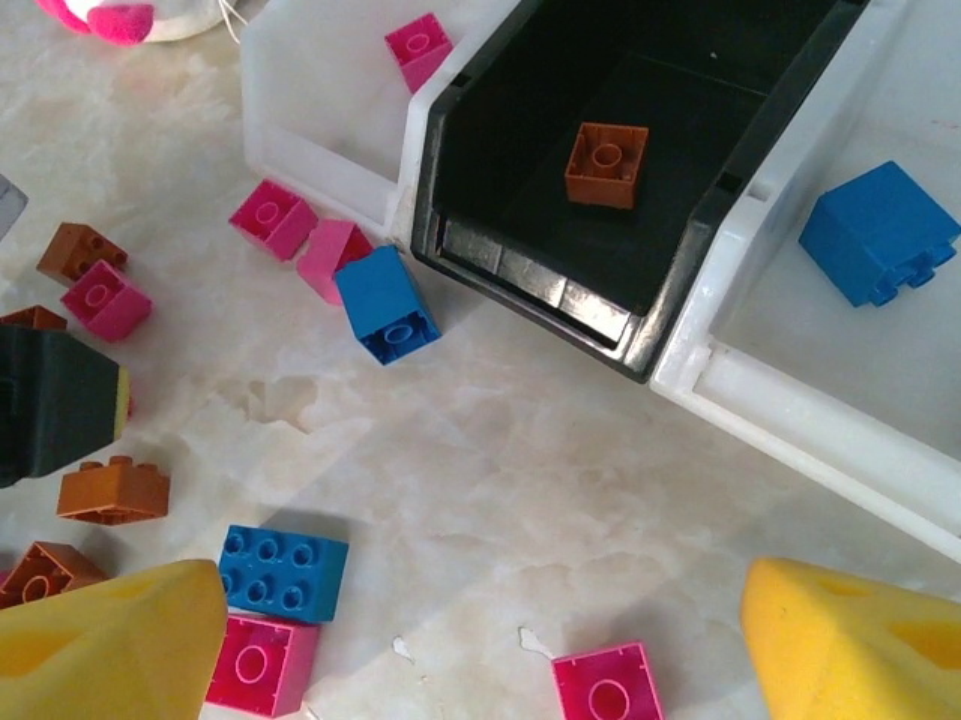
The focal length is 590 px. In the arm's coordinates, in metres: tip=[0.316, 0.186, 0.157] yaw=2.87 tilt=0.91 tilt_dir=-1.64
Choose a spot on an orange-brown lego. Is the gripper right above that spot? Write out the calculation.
Orange-brown lego: at (117, 494)
Spot straight below the gripper: (578, 616)
Offset right in the image ≈ -0.192 m
Offset up in the image ≈ 0.050 m
Image right, in the arm's axes = (cos(yaw), sin(yaw)) = (cos(2.87), sin(2.87)) = (-0.963, 0.268)
Image up, in the arm's axes = (-sin(yaw), cos(yaw)) = (-0.268, -0.963)
Move = offset right × image right + offset up × image up = -0.192 × (-0.963, 0.268) + 0.050 × (-0.268, -0.963) = (0.171, -0.100) m
New position = tip + move = (0.316, 0.186) + (0.171, -0.100) = (0.487, 0.086) m
Distance to move = √(0.171² + (-0.100)²) = 0.198 m
Lined up (within 0.02 m)? 0.198 ≥ 0.02, so no
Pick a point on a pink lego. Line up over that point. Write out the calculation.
Pink lego: at (602, 683)
Spot straight below the gripper: (578, 616)
Offset right in the image ≈ 0.009 m
Offset up in the image ≈ -0.021 m
Image right, in the arm's axes = (cos(yaw), sin(yaw)) = (cos(2.87), sin(2.87)) = (-0.963, 0.268)
Image up, in the arm's axes = (-sin(yaw), cos(yaw)) = (-0.268, -0.963)
Move = offset right × image right + offset up × image up = 0.009 × (-0.963, 0.268) + (-0.021) × (-0.268, -0.963) = (-0.003, 0.023) m
New position = tip + move = (0.316, 0.186) + (-0.003, 0.023) = (0.313, 0.209) m
Distance to move = √((-0.003)² + 0.023²) = 0.023 m
Lined up before the move (within 0.02 m)? 0.023 ≥ 0.02, so no
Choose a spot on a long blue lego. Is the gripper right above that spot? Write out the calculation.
Long blue lego: at (275, 573)
Spot straight below the gripper: (578, 616)
Offset right in the image ≈ -0.118 m
Offset up in the image ≈ 0.017 m
Image right, in the arm's axes = (cos(yaw), sin(yaw)) = (cos(2.87), sin(2.87)) = (-0.963, 0.268)
Image up, in the arm's axes = (-sin(yaw), cos(yaw)) = (-0.268, -0.963)
Move = offset right × image right + offset up × image up = -0.118 × (-0.963, 0.268) + 0.017 × (-0.268, -0.963) = (0.109, -0.048) m
New position = tip + move = (0.316, 0.186) + (0.109, -0.048) = (0.425, 0.138) m
Distance to move = √(0.109² + (-0.048)²) = 0.119 m
Lined up (within 0.02 m)? 0.119 ≥ 0.02, so no
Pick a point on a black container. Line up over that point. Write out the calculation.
Black container: at (712, 74)
Spot straight below the gripper: (578, 616)
Offset right in the image ≈ 0.088 m
Offset up in the image ≈ 0.251 m
Image right, in the arm's axes = (cos(yaw), sin(yaw)) = (cos(2.87), sin(2.87)) = (-0.963, 0.268)
Image up, in the arm's axes = (-sin(yaw), cos(yaw)) = (-0.268, -0.963)
Move = offset right × image right + offset up × image up = 0.088 × (-0.963, 0.268) + 0.251 × (-0.268, -0.963) = (-0.152, -0.218) m
New position = tip + move = (0.316, 0.186) + (-0.152, -0.218) = (0.164, -0.032) m
Distance to move = √((-0.152)² + (-0.218)²) = 0.266 m
Lined up before the move (within 0.02 m)? 0.266 ≥ 0.02, so no
